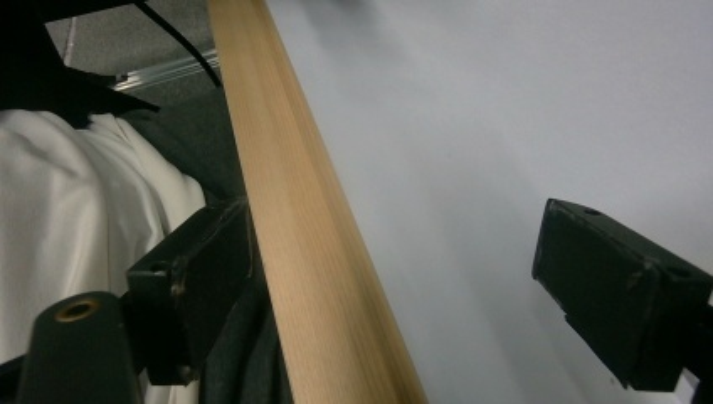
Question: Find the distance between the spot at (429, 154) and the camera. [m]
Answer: Somewhere near 0.20 m.

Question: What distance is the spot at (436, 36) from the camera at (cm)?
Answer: Around 25 cm.

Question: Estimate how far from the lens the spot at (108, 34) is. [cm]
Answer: 137 cm, roughly.

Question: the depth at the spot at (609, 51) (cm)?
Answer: Approximately 23 cm.

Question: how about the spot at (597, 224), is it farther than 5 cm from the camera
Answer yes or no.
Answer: Yes.

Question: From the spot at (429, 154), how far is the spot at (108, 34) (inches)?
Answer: About 65 in.

